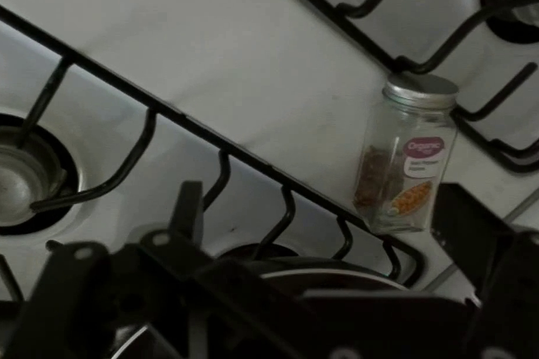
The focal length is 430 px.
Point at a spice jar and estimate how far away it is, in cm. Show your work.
Position in the image: (410, 132)
Endpoints: (363, 142), (445, 166)
Size in the image = sqrt((445 - 363)^2 + (166 - 142)^2) = 85 px
Actual size: about 5.4 cm
Depth = focal length * actual size / size in the image = 430 * 5.4 / 85 = 27.3 cm
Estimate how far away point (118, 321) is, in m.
0.114
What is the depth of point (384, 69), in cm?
28.3
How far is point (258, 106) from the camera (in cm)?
28.3
